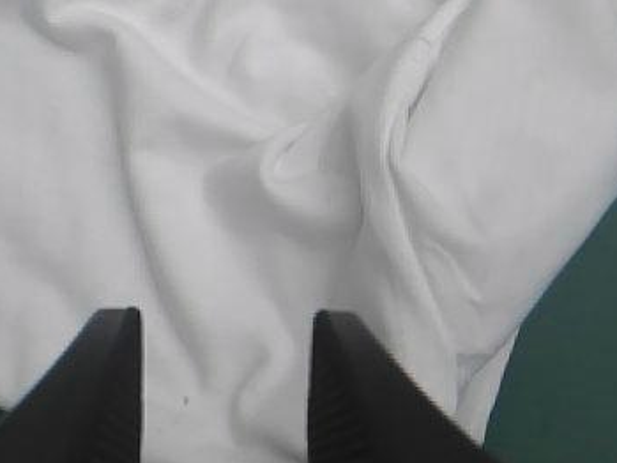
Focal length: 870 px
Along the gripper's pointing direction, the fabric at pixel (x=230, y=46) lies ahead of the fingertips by 22.1 cm.
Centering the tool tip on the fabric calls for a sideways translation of 0.4 cm to the right.
